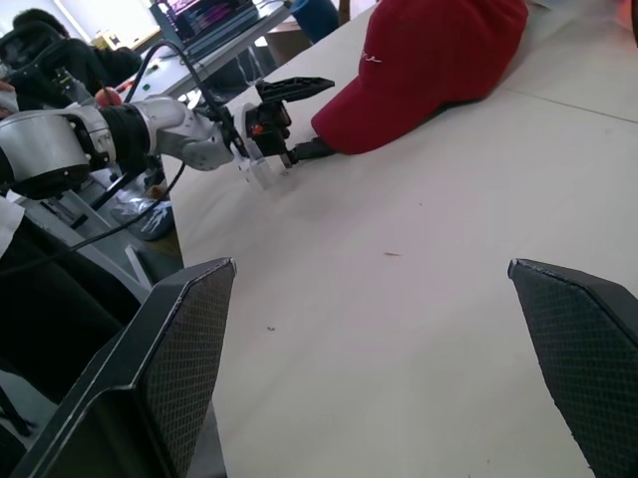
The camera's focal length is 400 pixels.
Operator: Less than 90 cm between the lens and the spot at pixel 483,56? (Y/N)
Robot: Y
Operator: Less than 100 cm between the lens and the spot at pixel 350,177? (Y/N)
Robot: Y
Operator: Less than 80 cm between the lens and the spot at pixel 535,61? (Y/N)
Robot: Y
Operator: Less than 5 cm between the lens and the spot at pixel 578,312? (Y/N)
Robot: N
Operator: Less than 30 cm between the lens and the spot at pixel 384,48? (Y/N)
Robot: N
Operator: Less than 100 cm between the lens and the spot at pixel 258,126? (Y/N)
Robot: Y
